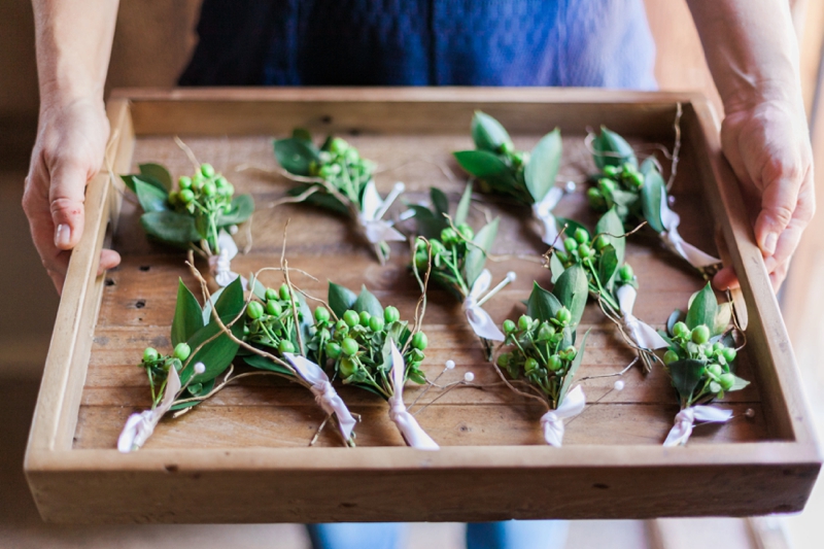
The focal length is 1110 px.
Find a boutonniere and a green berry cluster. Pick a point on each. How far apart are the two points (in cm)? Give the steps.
Boutonniere: pixel (549, 349), depth ~ 70.3 cm
Green berry cluster: pixel (367, 347), depth ~ 70.6 cm
Offset across the image ~ 11.6 cm
Depth offset = 70.6 - 70.3 = 0.3 cm
Total distance = sqrt(offset across the image**2 + depth offset**2) = sqrt(11.6**2 + 0.3**2) = 11.6 cm
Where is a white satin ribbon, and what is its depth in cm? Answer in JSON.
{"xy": [401, 410], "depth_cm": 67.6}
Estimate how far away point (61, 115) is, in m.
0.78
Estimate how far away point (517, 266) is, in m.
0.79
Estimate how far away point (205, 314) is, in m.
0.73
